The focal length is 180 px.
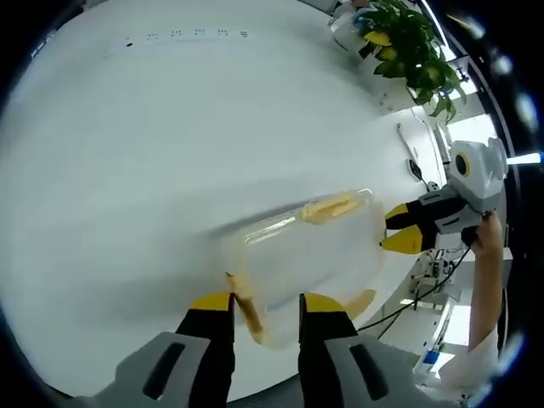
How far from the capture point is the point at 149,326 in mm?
128

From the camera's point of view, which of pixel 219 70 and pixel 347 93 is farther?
pixel 347 93

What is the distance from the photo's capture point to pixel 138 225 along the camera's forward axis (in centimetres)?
13.9

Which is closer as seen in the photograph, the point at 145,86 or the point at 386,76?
the point at 145,86

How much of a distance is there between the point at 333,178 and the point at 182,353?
0.255 meters

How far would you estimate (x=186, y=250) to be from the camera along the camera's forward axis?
0.518 ft

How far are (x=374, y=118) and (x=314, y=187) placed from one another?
0.286 m

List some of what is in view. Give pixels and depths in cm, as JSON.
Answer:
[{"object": "container", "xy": [306, 251], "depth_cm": 21.0}]

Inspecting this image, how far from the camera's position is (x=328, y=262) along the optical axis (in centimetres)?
22.4

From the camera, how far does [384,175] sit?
12.40 inches

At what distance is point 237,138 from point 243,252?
12.5 cm

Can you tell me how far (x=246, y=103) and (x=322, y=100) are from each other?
14.5cm

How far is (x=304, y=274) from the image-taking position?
20.6 cm

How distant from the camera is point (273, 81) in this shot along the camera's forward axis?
8.66 inches

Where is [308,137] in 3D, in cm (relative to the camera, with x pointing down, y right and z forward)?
(-10.2, 5.4, 23.4)

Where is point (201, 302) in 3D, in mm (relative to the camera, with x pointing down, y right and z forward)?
(52, -39, 87)

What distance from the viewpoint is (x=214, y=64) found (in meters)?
0.184

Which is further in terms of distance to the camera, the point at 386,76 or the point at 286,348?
the point at 386,76
